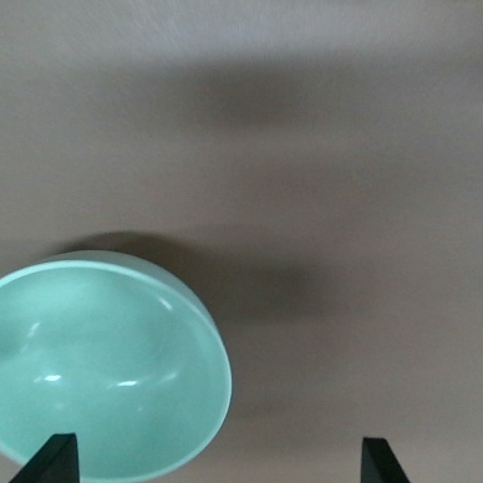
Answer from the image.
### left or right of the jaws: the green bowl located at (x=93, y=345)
left

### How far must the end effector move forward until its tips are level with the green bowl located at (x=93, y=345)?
12.0 centimetres

